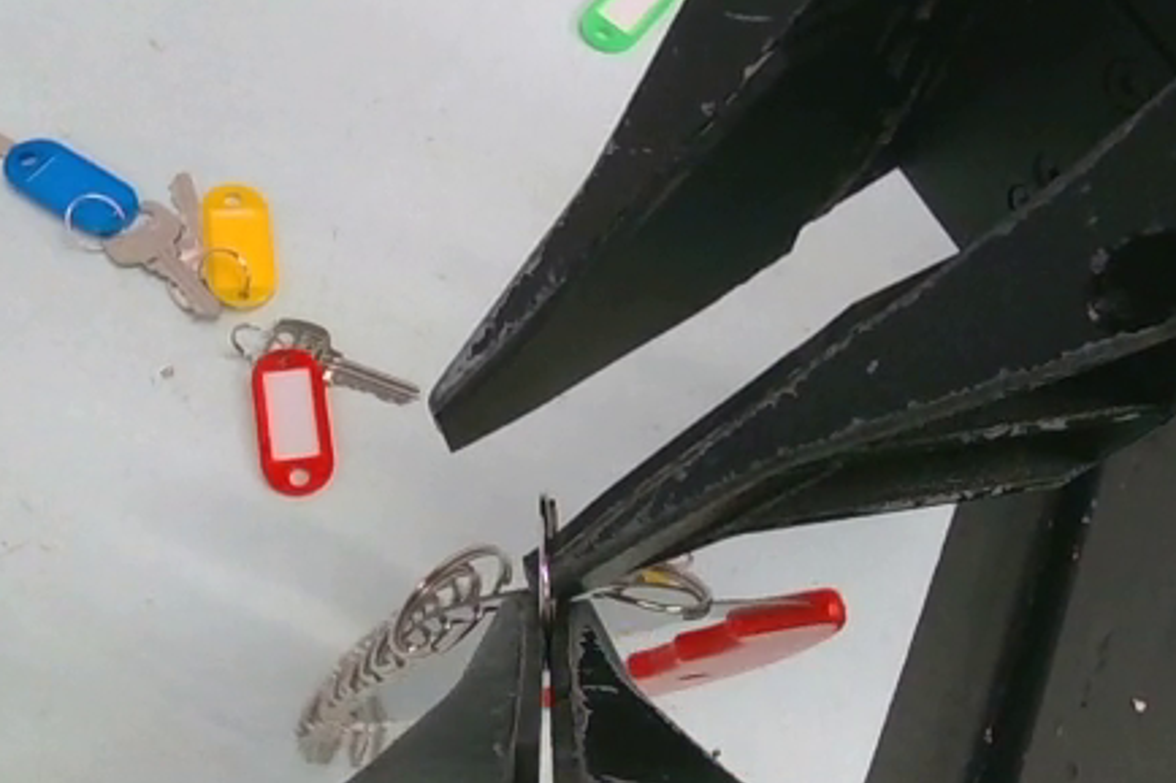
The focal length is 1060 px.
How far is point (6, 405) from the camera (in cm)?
32.1
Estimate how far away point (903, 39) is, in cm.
11.8
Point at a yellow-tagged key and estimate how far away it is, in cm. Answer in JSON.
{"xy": [239, 272], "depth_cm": 33.9}
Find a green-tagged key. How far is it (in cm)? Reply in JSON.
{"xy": [632, 4], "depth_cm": 40.9}
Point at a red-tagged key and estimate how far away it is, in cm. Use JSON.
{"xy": [288, 383], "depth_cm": 33.1}
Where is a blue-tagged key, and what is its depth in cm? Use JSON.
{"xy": [47, 172], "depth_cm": 34.6}
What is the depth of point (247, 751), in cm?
29.2
